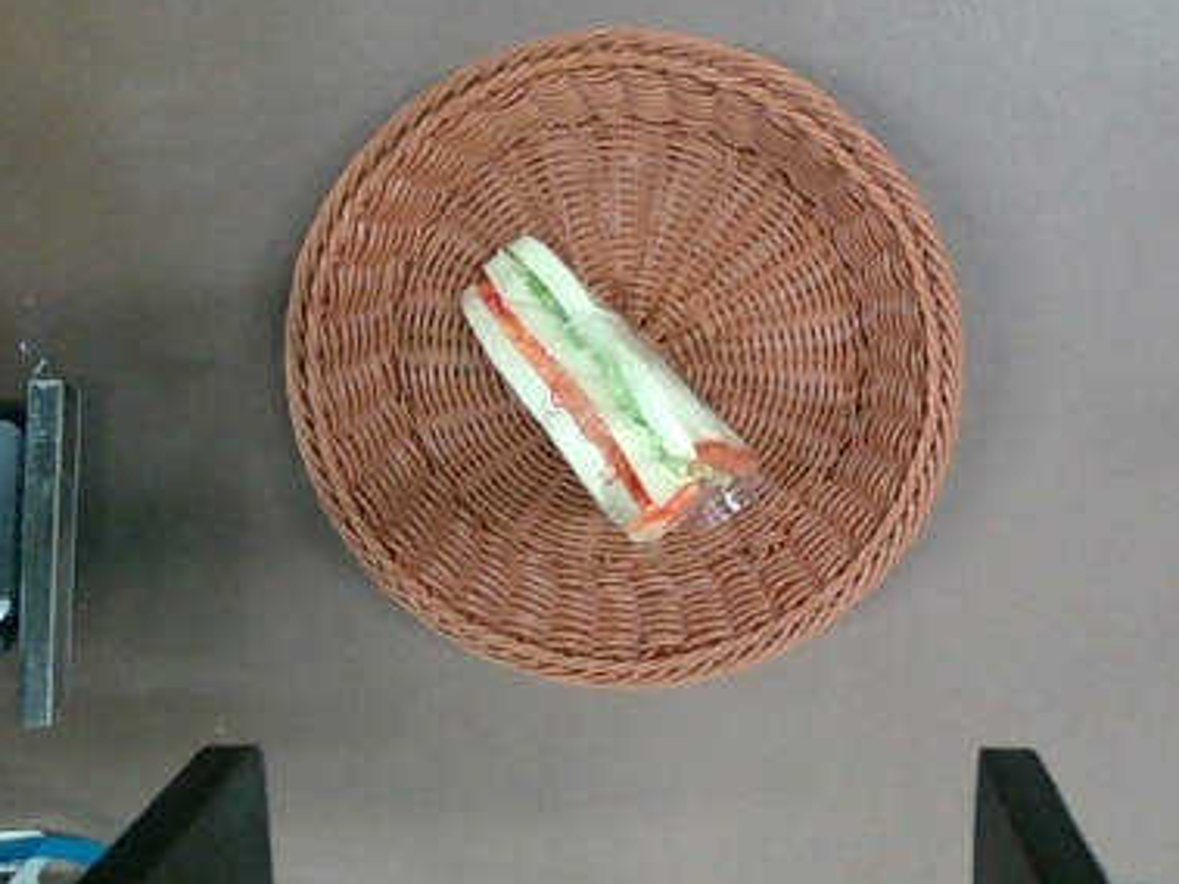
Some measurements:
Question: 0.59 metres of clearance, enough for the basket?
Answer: yes

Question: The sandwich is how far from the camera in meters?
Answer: 0.484 metres

